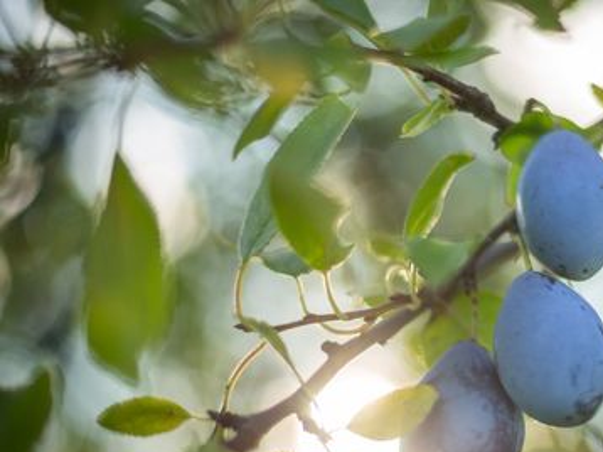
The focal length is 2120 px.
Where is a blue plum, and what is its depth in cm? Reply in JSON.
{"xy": [551, 351], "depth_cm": 53.9}
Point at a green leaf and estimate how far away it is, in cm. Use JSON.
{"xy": [125, 277], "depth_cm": 49.6}
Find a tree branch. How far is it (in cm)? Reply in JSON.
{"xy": [373, 338], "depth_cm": 56.6}
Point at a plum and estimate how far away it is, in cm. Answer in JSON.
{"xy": [462, 437], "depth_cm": 54.5}
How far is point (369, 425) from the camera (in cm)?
52.4
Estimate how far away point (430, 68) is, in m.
0.55
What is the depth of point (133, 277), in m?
0.49
